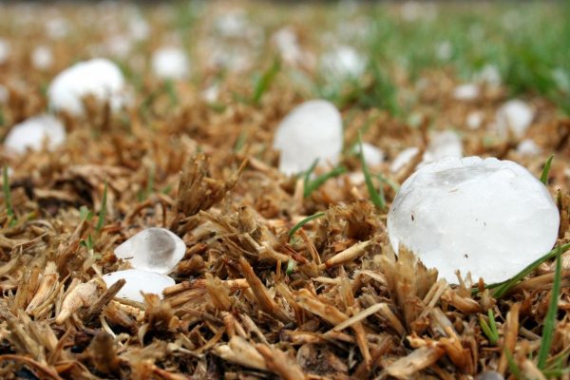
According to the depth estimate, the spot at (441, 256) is 25.6 cm from the camera.
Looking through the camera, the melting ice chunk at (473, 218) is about 25.2 cm away.
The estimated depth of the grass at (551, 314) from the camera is 23.0 cm.
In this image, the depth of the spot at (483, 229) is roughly 25.2 cm.
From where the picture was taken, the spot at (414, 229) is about 25.7 cm away.
